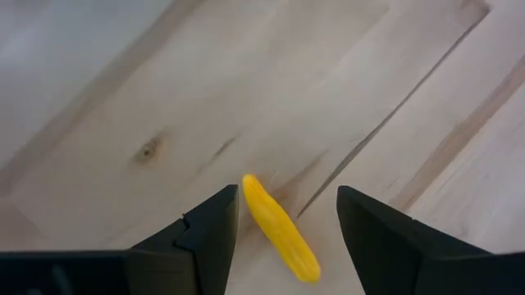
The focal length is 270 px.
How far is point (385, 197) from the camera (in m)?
0.153
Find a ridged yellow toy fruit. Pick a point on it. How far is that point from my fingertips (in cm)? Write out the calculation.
Where the fingertips would meet: at (289, 196), depth ≈ 11.0 cm
Ridged yellow toy fruit: at (271, 216), depth ≈ 13.6 cm
Ahead = object depth - fingertip depth = 13.6 - 11.0 = 2.6 cm
Right of the fingertips ≈ -0.7 cm
Down from the fingertips ≈ 1.5 cm
Distance = √(ahead² + right² + down²) = √(2.6² + (-0.7)² + 1.5²) = 3.1 cm
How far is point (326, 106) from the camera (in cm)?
15.2
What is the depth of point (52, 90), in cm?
13.7
